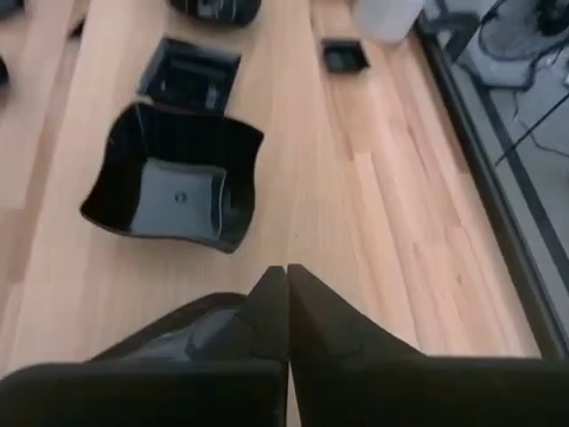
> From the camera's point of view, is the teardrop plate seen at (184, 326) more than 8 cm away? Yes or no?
Yes
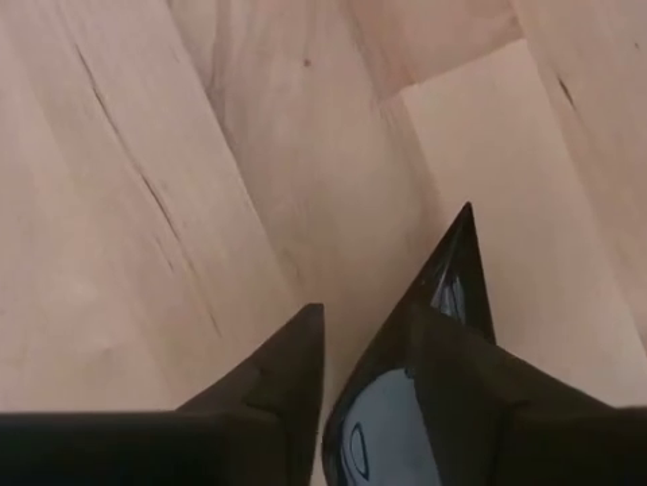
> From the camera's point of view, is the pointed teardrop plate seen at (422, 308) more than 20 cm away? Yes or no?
No
